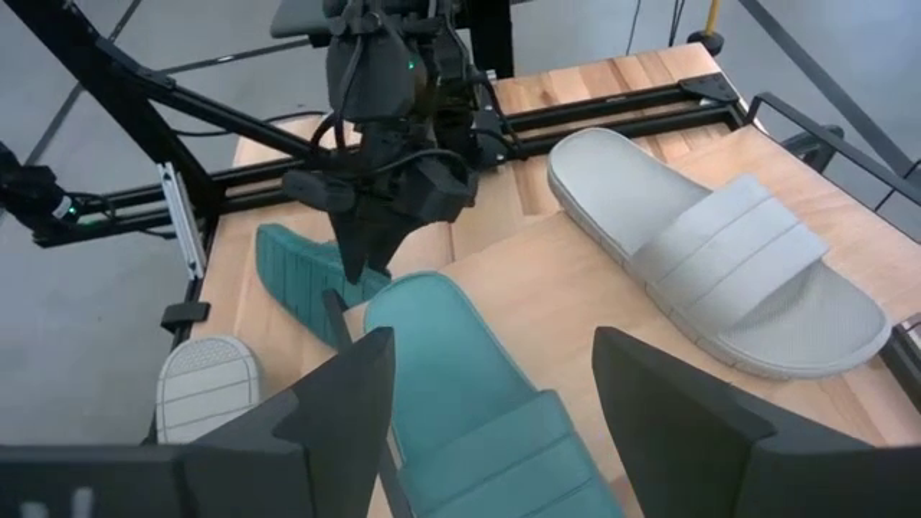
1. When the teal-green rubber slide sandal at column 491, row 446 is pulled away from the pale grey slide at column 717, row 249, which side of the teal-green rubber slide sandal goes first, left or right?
left
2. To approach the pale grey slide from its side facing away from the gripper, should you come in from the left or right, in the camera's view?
right
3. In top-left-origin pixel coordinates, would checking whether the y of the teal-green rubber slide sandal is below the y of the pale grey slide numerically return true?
no
